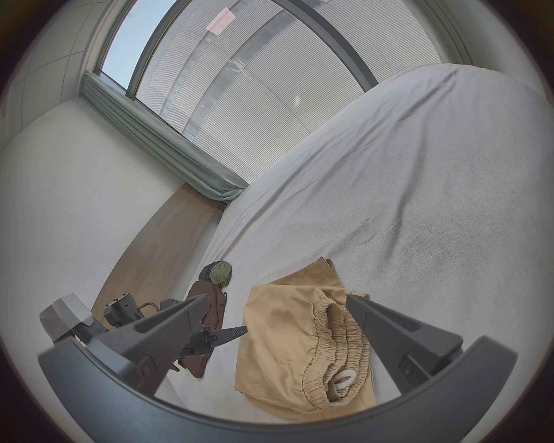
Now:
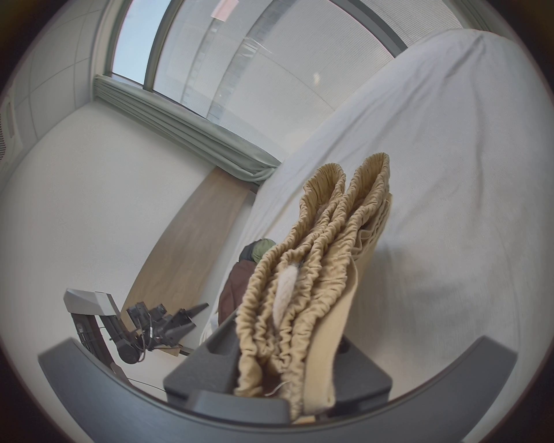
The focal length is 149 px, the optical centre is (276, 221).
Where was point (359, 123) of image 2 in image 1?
[315, 160]
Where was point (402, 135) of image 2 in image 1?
[342, 179]
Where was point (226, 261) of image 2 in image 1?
[188, 278]
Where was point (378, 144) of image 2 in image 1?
[322, 186]
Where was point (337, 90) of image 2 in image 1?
[306, 122]
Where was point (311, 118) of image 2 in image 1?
[280, 146]
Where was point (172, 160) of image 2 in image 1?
[144, 172]
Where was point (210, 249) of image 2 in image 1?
[173, 266]
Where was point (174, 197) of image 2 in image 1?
[142, 211]
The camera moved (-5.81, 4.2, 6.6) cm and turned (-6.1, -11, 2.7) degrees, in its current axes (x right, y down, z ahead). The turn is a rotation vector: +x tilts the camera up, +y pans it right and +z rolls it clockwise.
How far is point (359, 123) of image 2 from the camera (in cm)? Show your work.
Same point in image 1: (315, 160)
Lens distortion: too large to triangulate
Depth ≈ 45.4 cm
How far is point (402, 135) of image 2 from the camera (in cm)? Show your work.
Same point in image 1: (342, 179)
Lens distortion: too large to triangulate
Depth ≈ 25.6 cm
